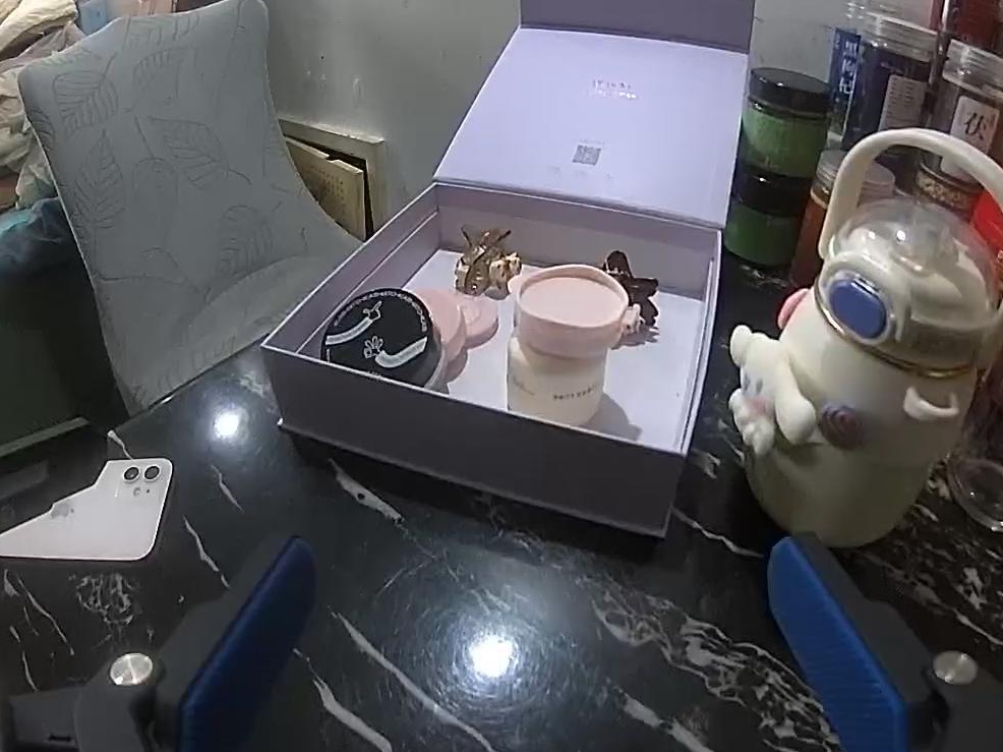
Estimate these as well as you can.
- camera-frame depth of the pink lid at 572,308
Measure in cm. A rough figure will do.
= 31
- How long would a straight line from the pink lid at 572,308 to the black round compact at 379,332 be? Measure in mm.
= 106
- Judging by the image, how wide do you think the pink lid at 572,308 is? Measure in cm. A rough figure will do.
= 6
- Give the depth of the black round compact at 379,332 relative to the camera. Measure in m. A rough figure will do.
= 0.33
